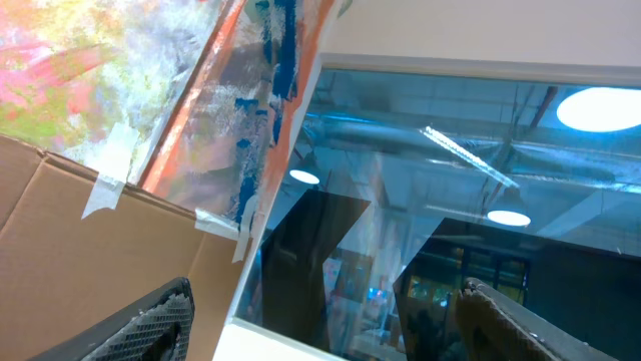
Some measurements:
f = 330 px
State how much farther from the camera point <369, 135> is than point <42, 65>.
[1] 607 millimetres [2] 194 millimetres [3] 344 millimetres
1
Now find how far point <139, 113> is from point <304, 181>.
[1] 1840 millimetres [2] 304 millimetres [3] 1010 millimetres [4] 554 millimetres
4
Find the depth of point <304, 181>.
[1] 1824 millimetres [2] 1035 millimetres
2
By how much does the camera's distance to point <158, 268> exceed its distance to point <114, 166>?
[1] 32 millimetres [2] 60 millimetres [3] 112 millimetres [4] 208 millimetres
3
